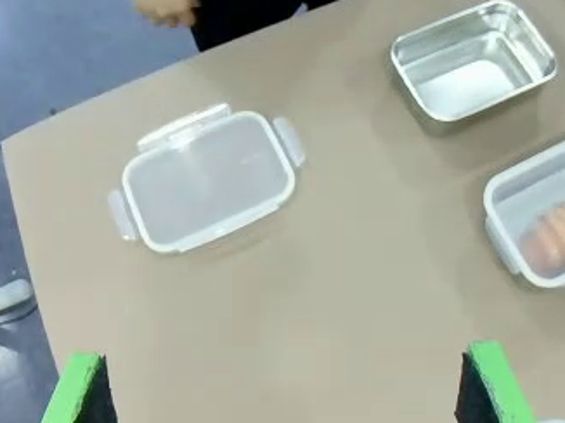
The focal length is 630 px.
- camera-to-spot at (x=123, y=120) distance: 76.3 cm.
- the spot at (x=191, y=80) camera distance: 77.7 cm.
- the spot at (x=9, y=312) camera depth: 161.0 cm.
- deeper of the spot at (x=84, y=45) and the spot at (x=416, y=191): The spot at (x=84, y=45).
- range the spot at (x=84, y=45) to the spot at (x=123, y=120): 129.9 cm.
